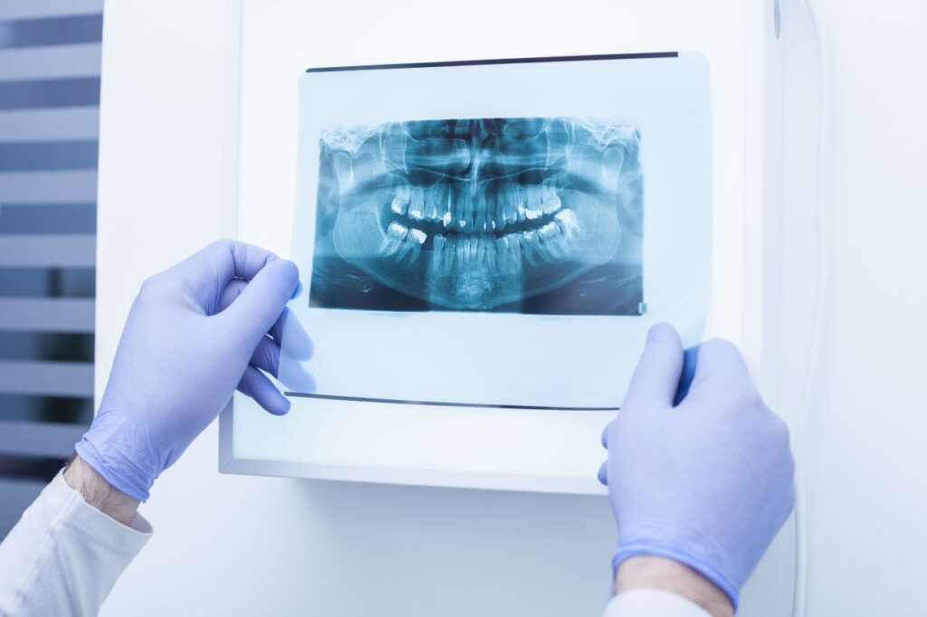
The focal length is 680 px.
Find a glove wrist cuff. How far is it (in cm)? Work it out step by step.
Position in the image: (679, 557)
Edges: (618, 544), (738, 589)
Span in the image = √((738 − 618)² + (589 − 544)²) = 128 px
Physical span ≈ 6.5 cm
Distance from the camera = focal length × physical span / span in the image = 680 × 6.5 / 128 = 34.5 cm
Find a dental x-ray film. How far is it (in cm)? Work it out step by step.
Position in the image: (499, 227)
Edges: (302, 279), (710, 171)
Span in the image = √((710 − 302)² + (279 − 171)²) = 422 px
Physical span ≈ 28.5 cm
Distance from the camera = focal length × physical span / span in the image = 680 × 28.5 / 422 = 45.9 cm
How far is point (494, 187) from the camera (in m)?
0.466
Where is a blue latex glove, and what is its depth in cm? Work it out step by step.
Position in the image: (696, 465)
Edges: (668, 326), (735, 607)
Span in the image = √((735 − 668)² + (607 − 326)²) = 289 px
Physical span ≈ 15.7 cm
Distance from the camera = focal length × physical span / span in the image = 680 × 15.7 / 289 = 36.9 cm
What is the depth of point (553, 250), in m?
0.458
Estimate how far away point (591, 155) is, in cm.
45.4
